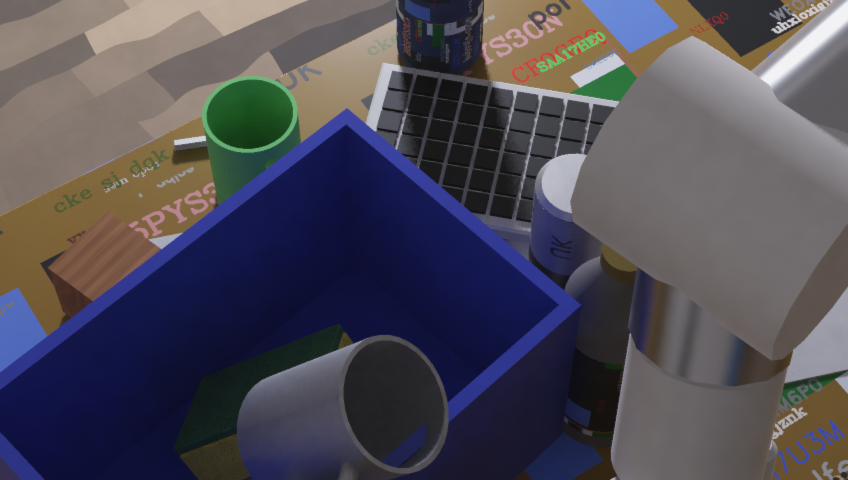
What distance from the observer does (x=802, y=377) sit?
1.164 meters

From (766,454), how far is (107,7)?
1.571 m

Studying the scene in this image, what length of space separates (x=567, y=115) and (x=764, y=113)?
59.0cm

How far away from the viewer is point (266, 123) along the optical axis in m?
1.227

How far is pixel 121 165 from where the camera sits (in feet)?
4.139

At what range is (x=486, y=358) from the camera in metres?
1.132

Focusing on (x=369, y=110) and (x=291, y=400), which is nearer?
(x=291, y=400)

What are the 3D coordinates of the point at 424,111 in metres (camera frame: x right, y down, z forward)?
(0.000, -0.095, 1.264)

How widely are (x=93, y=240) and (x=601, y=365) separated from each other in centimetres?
35.7

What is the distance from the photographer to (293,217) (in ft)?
3.592

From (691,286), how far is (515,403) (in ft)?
1.153

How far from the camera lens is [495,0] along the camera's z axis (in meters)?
1.346

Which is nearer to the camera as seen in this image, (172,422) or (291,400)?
(291,400)

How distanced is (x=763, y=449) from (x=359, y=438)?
312 millimetres

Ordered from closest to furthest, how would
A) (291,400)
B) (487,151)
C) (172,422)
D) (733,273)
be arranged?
1. (733,273)
2. (291,400)
3. (172,422)
4. (487,151)

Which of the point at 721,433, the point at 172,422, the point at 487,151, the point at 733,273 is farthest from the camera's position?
the point at 487,151

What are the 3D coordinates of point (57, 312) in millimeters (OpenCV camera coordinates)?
(-255, 50, 1194)

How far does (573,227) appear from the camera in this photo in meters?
1.081

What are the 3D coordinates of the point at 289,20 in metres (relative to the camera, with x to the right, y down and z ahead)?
(-0.170, -0.277, 2.165)

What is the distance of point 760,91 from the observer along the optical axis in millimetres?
687

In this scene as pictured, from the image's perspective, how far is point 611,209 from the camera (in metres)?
0.693

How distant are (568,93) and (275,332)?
28.9 centimetres
